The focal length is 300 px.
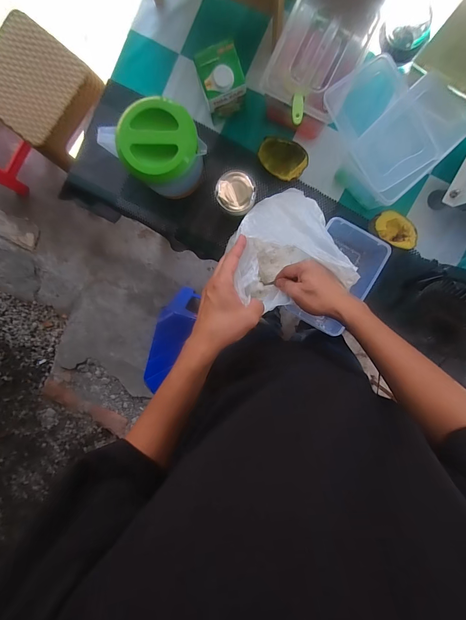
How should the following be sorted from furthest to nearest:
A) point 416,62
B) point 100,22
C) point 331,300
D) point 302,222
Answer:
point 100,22, point 416,62, point 302,222, point 331,300

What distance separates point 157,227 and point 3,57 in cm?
72.6

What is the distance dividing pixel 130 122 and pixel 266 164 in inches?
10.32

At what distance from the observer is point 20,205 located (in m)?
1.307

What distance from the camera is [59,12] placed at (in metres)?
1.272

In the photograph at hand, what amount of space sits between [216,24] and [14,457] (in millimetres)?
1923

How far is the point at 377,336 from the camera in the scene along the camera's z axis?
0.395 m

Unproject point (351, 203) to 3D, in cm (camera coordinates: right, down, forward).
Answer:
(24.7, -22.1, 63.2)

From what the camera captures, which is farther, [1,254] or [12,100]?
[1,254]

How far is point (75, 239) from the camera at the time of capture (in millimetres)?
1308

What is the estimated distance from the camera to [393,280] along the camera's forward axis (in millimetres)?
657

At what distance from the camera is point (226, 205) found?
553mm

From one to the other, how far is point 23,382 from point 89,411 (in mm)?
352

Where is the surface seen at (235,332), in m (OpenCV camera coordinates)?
(0.003, 0.028, 0.377)

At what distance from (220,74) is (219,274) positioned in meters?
0.377

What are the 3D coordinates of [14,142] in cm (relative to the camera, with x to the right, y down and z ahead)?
(-92.6, -71.0, 128.9)

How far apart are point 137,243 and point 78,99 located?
55.7 centimetres

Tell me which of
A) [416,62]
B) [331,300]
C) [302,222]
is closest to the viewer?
[331,300]

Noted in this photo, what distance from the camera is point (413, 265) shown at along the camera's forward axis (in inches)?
24.69

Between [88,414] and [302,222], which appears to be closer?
[302,222]

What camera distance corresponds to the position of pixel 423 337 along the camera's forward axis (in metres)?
0.598

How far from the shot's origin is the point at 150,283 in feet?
4.418

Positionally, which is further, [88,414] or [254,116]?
[88,414]
